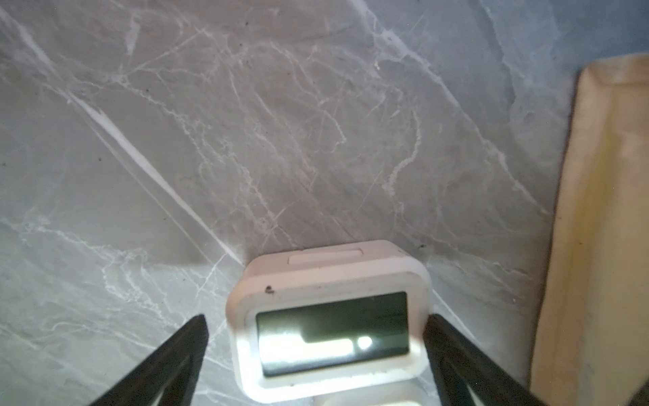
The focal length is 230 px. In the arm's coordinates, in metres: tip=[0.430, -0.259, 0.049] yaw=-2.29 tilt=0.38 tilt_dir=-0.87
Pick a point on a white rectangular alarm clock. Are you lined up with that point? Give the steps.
White rectangular alarm clock: pixel (330, 333)
Where the gripper would land: (318, 324)
Gap right in the picture: about 0.005 m
Gap up in the picture: about -0.005 m
Picture right, in the arm's axes = (cos(yaw), sin(yaw)) = (cos(-2.29), sin(-2.29)) = (-0.659, -0.752)
Picture up, in the arm's axes = (-sin(yaw), cos(yaw)) = (0.752, -0.659)
Move = gap right * picture right + gap up * picture up = 0.005 * (-0.659, -0.752) + (-0.005) * (0.752, -0.659) = (-0.007, 0.000) m
Goal = tip + move = (0.430, -0.259) + (-0.007, 0.000) = (0.423, -0.259) m
Distance to move = sqrt((-0.007)^2 + 0.000^2) = 0.007 m
Lined up (within 0.02 m)? 0.007 < 0.02, so yes
